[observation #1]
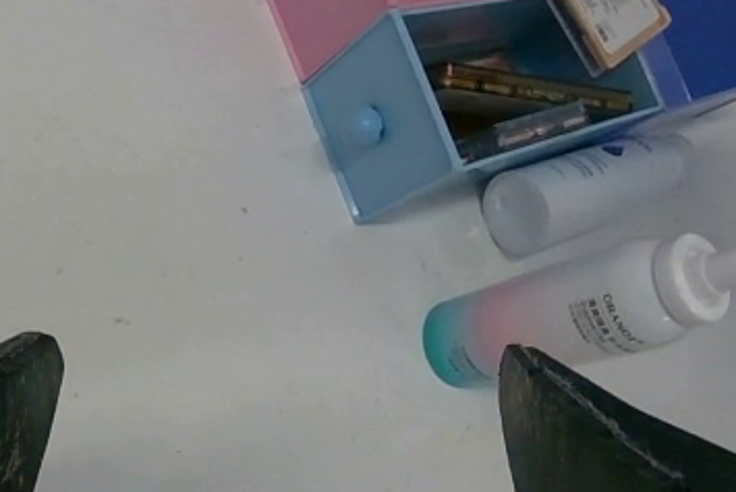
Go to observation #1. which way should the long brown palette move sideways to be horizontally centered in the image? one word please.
Left
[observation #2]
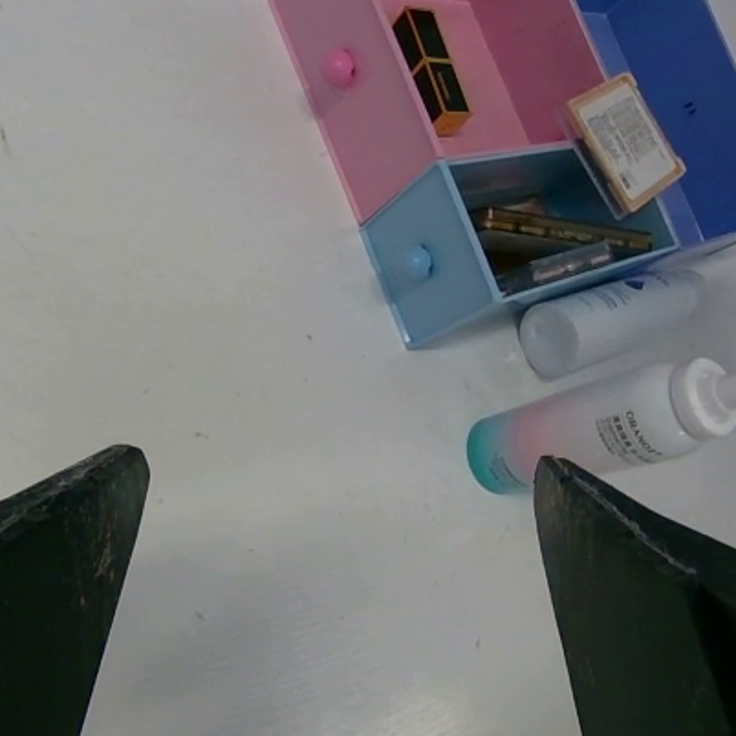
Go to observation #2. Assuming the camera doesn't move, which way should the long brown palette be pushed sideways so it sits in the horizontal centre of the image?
Left
